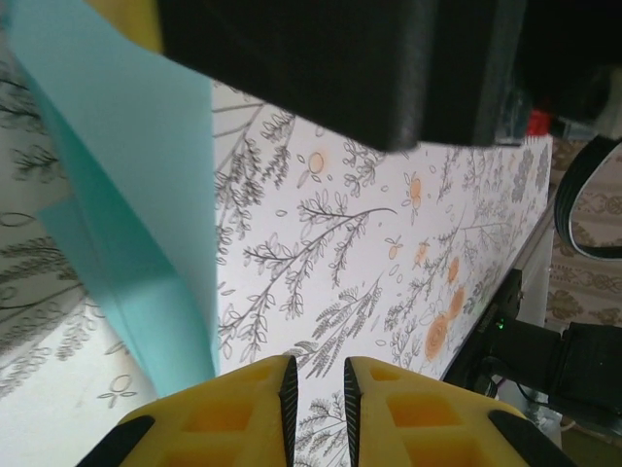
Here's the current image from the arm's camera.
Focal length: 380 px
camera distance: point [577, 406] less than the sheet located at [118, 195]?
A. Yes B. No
B.
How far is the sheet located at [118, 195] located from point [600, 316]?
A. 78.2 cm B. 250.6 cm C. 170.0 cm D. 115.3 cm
A.
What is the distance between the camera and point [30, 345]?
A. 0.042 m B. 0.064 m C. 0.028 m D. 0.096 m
D.
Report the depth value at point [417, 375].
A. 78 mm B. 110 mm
A.
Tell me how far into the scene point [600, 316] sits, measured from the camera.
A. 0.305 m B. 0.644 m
B.
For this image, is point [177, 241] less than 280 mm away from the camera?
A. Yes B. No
A.
